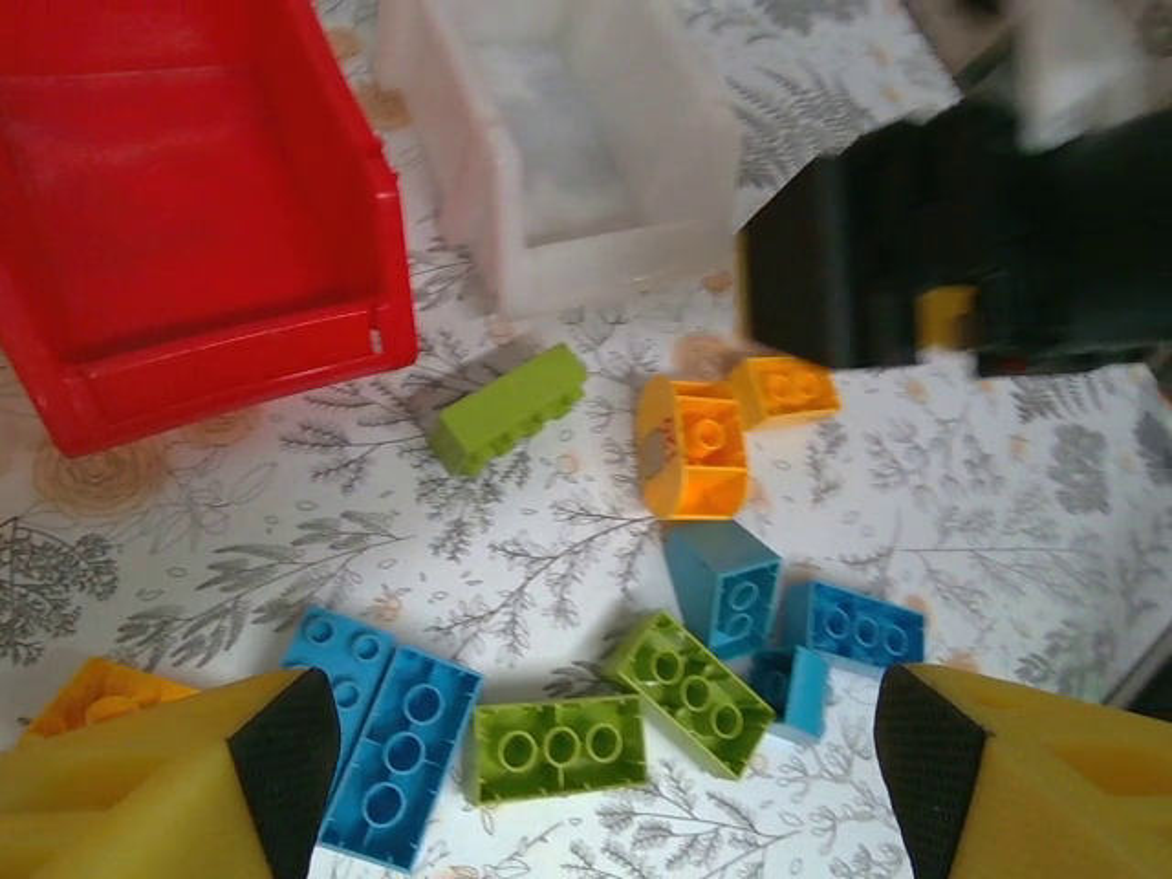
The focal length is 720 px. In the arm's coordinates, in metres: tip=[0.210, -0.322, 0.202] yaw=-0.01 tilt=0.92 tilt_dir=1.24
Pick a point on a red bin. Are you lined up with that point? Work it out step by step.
Red bin: pixel (185, 358)
Where the gripper would land if lowered vertically: (413, 727)
Gap right in the picture ≈ -0.086 m
Gap up in the picture ≈ 0.109 m
Picture right, in the arm's axes = (cos(yaw), sin(yaw)) = (cos(-0.01), sin(-0.01)) = (1.000, -0.010)
Picture up, in the arm's axes = (-sin(yaw), cos(yaw)) = (0.010, 1.000)
Move = gap right × picture right + gap up × picture up = -0.086 × (1.000, -0.010) + 0.109 × (0.010, 1.000) = (-0.085, 0.110) m
Target = tip + move = (0.210, -0.322) + (-0.085, 0.110) = (0.125, -0.212) m
Distance to move = √((-0.085)² + 0.110²) = 0.139 m
Lined up (within 0.02 m)? 0.139 ≥ 0.02, so no
